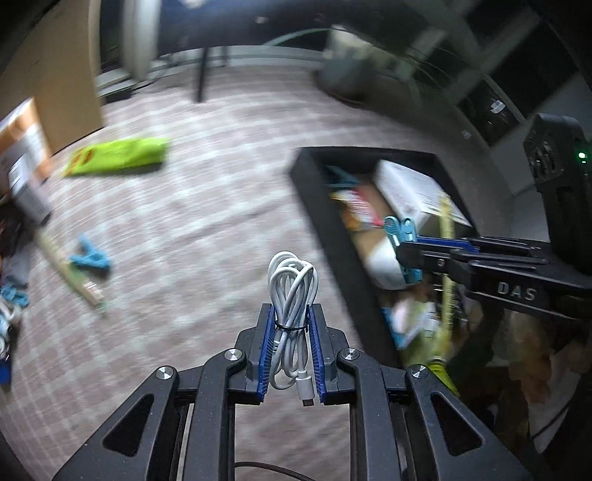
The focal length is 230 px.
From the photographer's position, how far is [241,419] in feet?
0.524

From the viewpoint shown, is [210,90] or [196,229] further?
[210,90]

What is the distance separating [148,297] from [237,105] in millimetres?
284

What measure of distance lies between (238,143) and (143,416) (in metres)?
0.283

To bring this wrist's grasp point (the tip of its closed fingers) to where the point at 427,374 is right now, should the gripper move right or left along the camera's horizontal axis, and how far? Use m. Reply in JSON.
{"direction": "right", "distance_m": 0.047}

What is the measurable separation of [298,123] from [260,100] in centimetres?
7.5

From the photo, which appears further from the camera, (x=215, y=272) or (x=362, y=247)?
(x=362, y=247)

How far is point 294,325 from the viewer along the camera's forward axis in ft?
0.391

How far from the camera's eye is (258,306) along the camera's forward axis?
7.96 inches

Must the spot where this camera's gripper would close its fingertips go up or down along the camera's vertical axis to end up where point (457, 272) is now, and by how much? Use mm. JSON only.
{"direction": "up", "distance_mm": 23}

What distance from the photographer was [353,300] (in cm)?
21.4

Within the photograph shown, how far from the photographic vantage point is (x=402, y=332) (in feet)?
0.715

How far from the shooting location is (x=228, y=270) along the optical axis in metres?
0.204

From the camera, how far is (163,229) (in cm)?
19.4

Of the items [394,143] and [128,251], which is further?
[394,143]

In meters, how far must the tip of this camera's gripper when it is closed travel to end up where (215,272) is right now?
0.099

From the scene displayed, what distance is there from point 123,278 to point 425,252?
24.7cm

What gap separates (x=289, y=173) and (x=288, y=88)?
0.218 meters

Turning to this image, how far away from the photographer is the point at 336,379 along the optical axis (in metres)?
0.069

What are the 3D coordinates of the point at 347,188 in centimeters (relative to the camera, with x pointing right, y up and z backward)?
(7.2, 8.0, -28.3)

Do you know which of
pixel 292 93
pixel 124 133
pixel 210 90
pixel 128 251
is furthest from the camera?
pixel 292 93

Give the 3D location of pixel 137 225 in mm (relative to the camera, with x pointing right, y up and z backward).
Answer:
(-152, 24, -185)

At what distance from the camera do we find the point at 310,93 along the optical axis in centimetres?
35.5

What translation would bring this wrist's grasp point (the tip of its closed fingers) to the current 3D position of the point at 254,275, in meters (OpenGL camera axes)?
(-0.035, 0.012, -0.080)

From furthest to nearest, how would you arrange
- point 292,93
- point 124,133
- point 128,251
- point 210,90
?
point 292,93 > point 210,90 > point 124,133 > point 128,251

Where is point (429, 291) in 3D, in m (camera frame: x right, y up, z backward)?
(0.192, -0.057, -0.274)

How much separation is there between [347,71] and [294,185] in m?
0.282
